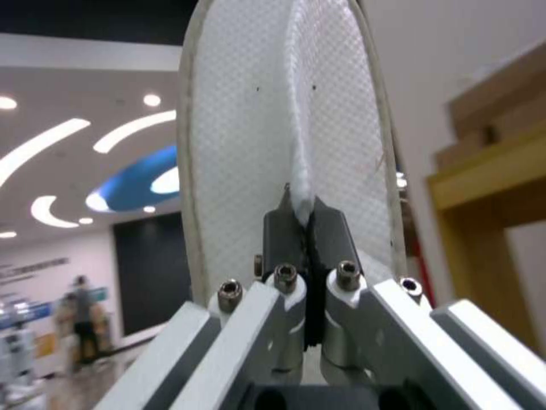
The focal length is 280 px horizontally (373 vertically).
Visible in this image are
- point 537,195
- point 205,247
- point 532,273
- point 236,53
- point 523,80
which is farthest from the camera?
point 532,273

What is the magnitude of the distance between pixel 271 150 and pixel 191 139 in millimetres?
53

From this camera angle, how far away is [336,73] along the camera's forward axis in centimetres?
18.4

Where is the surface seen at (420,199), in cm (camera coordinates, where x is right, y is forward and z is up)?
(90.8, 167.4, 2.6)

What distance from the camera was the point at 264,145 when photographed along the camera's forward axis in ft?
0.55

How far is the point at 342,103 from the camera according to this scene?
0.593 ft

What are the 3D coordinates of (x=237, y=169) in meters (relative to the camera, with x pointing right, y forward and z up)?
(-0.022, 0.169, 0.016)

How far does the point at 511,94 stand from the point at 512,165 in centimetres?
14.7

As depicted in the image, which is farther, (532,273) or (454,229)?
(532,273)

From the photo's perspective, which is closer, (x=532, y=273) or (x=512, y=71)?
(x=512, y=71)

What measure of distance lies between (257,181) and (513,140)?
901 mm

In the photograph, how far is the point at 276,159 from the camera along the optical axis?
0.16 meters

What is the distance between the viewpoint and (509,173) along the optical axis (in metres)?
0.78

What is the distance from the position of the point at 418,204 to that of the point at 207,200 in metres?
1.78

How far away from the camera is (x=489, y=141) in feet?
2.66

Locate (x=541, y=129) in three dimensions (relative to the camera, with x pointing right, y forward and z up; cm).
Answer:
(69.2, 69.6, 14.6)

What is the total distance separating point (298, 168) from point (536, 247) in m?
1.60

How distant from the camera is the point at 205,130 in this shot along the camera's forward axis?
178 mm

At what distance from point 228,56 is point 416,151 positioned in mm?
1725

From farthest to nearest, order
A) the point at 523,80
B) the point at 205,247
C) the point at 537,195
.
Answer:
the point at 537,195 → the point at 523,80 → the point at 205,247

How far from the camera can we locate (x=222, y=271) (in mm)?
153

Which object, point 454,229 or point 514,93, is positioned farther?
point 454,229

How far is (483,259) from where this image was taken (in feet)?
3.32
